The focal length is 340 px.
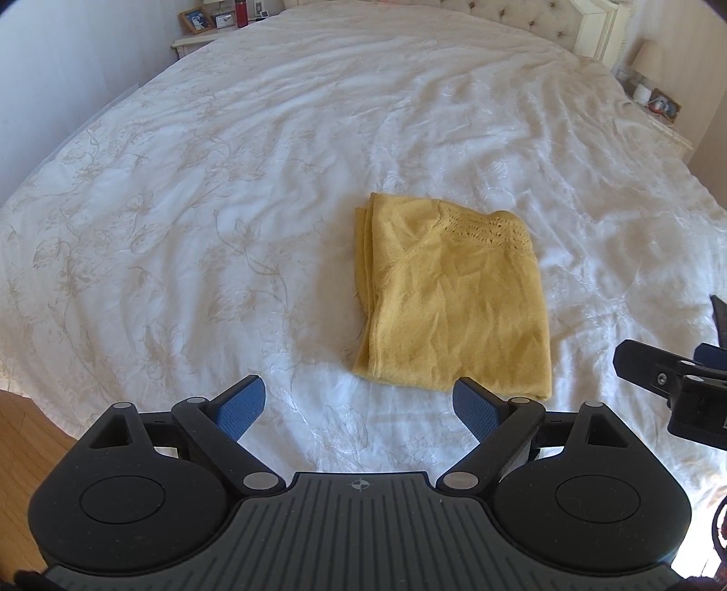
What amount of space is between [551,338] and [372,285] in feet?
0.659

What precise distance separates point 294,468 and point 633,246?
53.7 centimetres

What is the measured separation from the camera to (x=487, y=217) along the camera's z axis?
389mm

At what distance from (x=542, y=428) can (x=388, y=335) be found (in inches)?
8.37

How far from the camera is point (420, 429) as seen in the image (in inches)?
10.93

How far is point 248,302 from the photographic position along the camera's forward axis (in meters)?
0.330

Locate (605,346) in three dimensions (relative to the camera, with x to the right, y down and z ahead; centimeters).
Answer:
(28.2, 5.0, 30.9)

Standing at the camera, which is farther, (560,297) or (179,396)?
(560,297)

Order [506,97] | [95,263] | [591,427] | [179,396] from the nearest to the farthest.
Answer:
[591,427]
[179,396]
[95,263]
[506,97]

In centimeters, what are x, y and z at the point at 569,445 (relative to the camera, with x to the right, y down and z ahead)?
(5.1, 3.5, 6.6)

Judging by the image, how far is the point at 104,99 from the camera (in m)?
0.977

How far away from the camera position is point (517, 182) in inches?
18.18

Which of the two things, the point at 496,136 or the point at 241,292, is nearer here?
the point at 241,292

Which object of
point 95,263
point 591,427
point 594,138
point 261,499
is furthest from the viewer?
point 594,138

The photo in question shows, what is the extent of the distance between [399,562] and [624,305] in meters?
0.460

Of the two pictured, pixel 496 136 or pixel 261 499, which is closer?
pixel 261 499

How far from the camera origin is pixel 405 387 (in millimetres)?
296

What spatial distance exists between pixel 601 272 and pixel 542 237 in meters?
0.102

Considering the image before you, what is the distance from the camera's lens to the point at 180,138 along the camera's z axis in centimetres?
48.9

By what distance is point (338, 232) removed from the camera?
387 mm

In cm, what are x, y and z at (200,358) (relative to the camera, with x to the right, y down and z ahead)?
(-15.3, 5.3, 29.6)

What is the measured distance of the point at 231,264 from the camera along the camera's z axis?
357 mm

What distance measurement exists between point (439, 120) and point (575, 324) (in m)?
0.428
